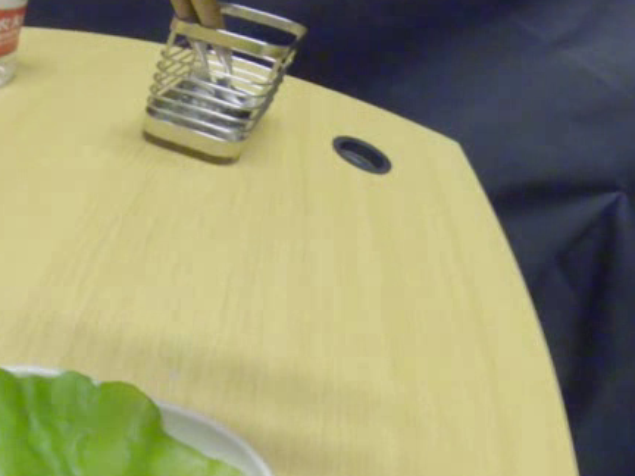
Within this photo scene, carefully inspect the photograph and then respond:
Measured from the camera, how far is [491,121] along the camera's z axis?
66.0 cm

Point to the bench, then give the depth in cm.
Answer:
(146,257), 21.4 cm

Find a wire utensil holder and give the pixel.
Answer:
(219,90)

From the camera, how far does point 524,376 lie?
0.254 metres

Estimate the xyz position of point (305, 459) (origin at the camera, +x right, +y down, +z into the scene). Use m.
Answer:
(-0.004, 0.095, 0.161)

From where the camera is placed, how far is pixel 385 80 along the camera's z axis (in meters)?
0.640

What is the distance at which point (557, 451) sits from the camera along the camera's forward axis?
0.716ft

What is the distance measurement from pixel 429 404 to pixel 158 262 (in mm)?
151

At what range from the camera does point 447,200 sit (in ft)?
1.265

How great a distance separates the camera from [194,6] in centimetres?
23.3

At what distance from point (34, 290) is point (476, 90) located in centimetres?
64.2

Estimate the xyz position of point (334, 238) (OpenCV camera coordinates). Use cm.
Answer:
(1.0, 0.0, 28.0)

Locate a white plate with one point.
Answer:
(253, 463)

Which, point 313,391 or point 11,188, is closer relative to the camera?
point 313,391

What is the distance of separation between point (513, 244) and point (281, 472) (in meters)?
0.698

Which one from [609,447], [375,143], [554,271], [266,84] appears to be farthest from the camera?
[554,271]

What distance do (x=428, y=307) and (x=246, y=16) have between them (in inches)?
10.66

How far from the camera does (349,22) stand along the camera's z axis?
0.578 metres

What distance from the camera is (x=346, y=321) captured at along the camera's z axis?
0.753 ft

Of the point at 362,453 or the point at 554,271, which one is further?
the point at 554,271
